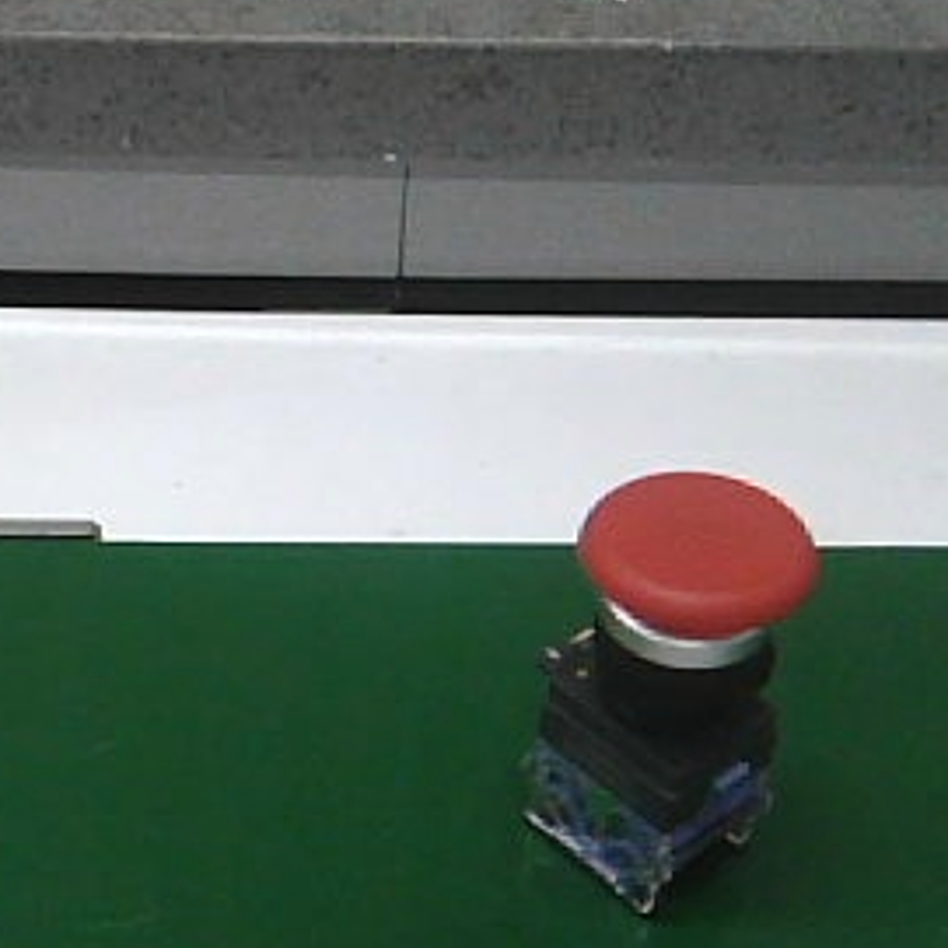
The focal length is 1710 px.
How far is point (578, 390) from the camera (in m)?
0.554
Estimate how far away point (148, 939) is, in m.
0.322
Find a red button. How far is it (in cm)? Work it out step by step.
Pixel: (704, 557)
Edge pixels: (582, 556), (816, 556)
Apparent span = 816 - 582 = 234 px
Physical span ≈ 3.8 cm
Depth = focal length × physical span / apparent span = 1710 × 3.8 / 234 = 27.8 cm
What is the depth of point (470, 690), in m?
0.365
